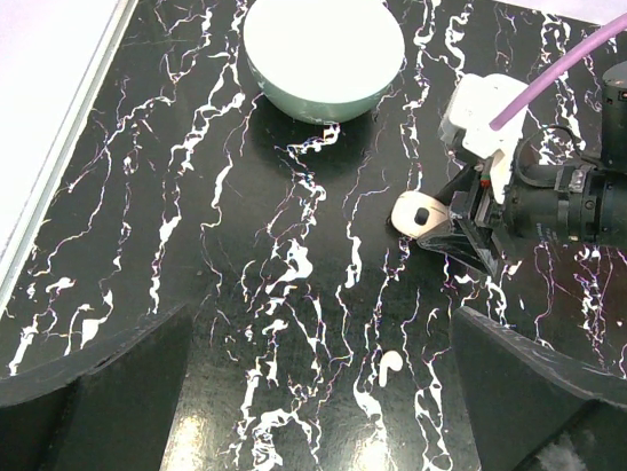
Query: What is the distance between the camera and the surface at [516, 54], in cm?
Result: 55.6 cm
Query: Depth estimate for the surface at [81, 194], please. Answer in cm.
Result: 42.7 cm
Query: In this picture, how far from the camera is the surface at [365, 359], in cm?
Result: 39.0 cm
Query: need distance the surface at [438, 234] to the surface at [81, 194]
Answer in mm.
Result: 333 mm
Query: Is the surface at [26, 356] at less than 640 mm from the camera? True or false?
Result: True
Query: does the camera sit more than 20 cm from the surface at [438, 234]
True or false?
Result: True
